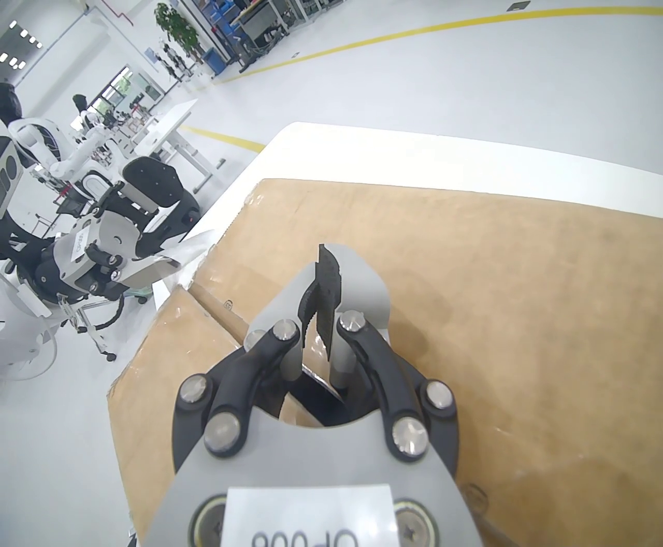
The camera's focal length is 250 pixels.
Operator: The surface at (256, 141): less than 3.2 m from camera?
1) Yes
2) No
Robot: 1)
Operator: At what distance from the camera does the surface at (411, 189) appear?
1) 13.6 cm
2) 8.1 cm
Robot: 1)
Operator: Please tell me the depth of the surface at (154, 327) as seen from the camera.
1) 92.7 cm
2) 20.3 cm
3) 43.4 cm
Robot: 2)
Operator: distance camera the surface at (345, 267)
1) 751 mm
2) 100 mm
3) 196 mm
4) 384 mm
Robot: 2)
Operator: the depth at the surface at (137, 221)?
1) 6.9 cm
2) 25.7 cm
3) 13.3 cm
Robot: 2)
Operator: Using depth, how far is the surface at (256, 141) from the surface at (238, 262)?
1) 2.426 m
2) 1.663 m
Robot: 1)
